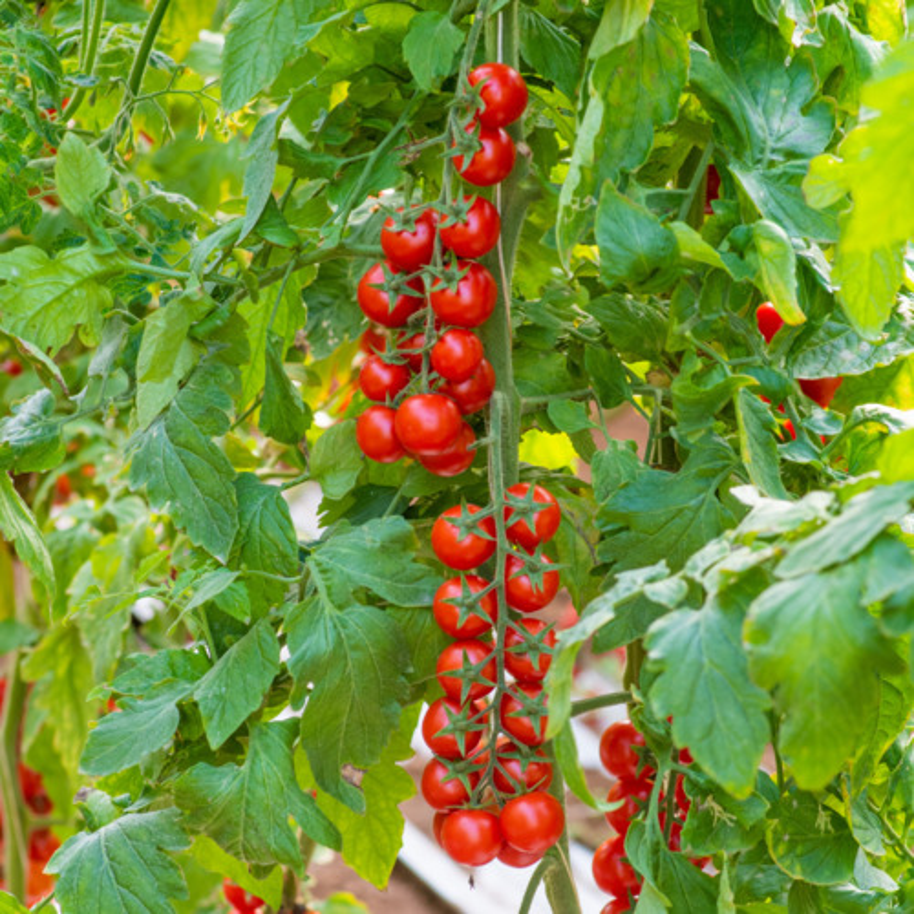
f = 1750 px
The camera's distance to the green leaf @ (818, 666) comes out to 591 mm.
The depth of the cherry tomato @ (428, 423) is 786 mm.
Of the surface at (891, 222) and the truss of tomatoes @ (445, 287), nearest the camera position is the surface at (891, 222).
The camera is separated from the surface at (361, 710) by 789 mm.
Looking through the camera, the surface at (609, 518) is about 785 mm away.
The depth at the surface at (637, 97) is 733 mm.
